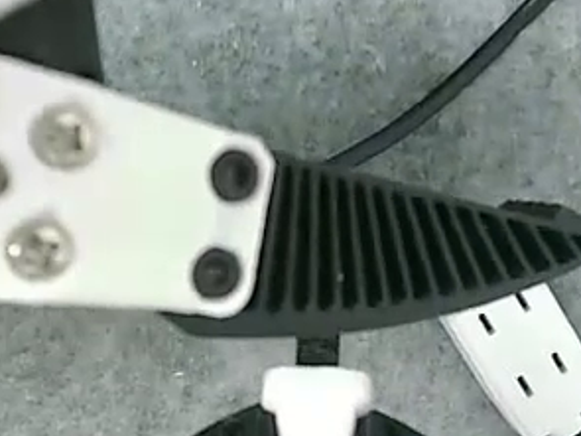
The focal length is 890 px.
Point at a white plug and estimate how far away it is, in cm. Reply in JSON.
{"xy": [522, 350], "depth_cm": 24.8}
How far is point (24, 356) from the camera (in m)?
0.247
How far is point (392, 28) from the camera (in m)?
0.247
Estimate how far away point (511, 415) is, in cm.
25.3
